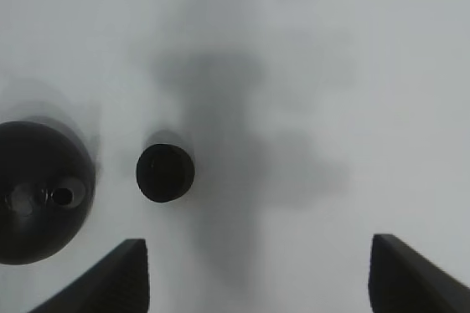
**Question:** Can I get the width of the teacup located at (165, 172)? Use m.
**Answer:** 0.047 meters

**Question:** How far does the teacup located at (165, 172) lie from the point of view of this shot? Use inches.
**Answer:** 12.7 inches

